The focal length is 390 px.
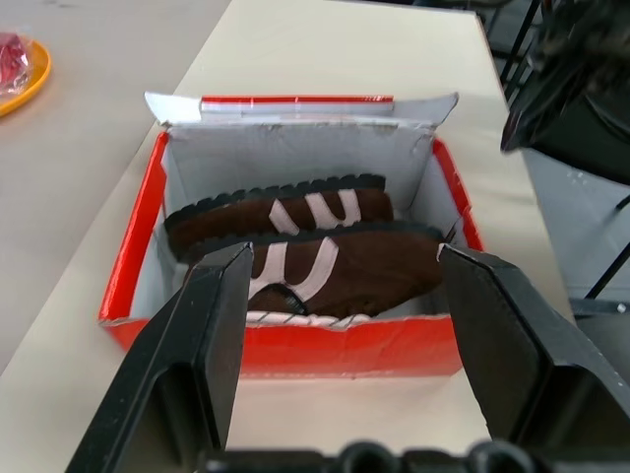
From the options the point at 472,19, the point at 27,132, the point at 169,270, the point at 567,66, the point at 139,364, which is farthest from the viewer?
the point at 472,19

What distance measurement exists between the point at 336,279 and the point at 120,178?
0.234m

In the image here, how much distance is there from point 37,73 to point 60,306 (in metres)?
0.309

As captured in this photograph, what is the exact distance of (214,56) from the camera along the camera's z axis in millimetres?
489

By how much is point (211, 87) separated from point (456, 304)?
16.83 inches

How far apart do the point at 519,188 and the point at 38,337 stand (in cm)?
40.6

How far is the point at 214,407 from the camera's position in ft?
0.210

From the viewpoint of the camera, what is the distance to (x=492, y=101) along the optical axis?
0.461 meters

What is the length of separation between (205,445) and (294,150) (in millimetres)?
216

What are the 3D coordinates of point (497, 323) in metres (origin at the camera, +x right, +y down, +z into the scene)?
(0.035, 0.016, 0.072)

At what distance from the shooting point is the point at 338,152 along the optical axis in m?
0.265

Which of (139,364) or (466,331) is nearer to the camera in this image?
(139,364)

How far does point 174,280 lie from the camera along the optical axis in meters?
0.259

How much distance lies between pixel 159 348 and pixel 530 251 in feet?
1.068

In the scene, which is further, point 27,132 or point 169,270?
point 27,132

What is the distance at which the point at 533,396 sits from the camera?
0.063m

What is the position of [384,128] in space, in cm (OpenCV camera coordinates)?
(4.7, -7.2, 25.7)

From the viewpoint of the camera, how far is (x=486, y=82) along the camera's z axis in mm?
490

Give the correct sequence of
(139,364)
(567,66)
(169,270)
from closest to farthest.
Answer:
1. (139,364)
2. (567,66)
3. (169,270)

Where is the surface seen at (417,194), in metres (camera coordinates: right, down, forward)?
(0.078, -0.032, 0.288)

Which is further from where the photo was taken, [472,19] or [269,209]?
[472,19]

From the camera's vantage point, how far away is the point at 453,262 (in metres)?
0.097

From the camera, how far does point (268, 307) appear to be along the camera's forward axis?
20.3 centimetres
